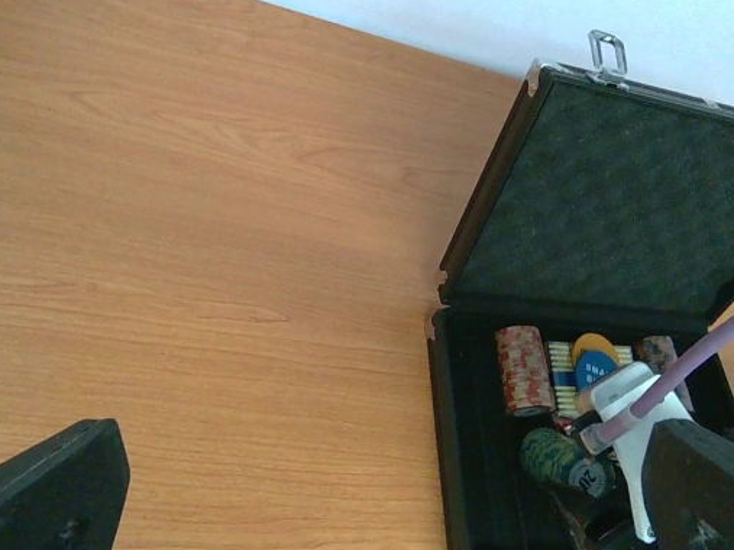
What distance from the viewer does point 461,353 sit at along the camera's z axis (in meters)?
0.481

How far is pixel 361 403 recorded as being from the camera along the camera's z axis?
17.66 inches

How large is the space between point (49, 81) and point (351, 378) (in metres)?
0.372

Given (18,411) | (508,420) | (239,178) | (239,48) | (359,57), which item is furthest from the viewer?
(359,57)

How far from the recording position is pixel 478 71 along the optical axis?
684 mm

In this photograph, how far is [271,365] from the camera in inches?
17.39

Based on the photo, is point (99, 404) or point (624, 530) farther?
point (99, 404)

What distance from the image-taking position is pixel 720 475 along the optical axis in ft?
0.242

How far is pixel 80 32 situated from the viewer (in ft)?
1.744

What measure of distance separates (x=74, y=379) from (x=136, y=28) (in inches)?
14.00

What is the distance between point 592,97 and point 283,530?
0.355m

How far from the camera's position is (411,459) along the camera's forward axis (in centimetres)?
44.0

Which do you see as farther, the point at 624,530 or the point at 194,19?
the point at 194,19

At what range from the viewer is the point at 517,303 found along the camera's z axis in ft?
1.589

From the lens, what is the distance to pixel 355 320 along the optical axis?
0.480 metres

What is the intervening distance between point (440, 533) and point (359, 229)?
10.28 inches

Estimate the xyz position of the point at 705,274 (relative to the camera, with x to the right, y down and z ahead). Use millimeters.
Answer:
(310, -1, 506)

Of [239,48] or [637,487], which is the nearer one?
[637,487]

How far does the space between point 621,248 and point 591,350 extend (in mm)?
93

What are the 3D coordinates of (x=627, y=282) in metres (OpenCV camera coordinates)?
(0.233, 0.007, 0.499)

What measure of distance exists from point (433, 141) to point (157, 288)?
1.067 ft

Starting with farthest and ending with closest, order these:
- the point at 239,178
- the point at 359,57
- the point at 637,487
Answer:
the point at 359,57 > the point at 239,178 > the point at 637,487

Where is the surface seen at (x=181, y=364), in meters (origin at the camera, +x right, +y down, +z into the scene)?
(-0.136, 0.065, 0.422)
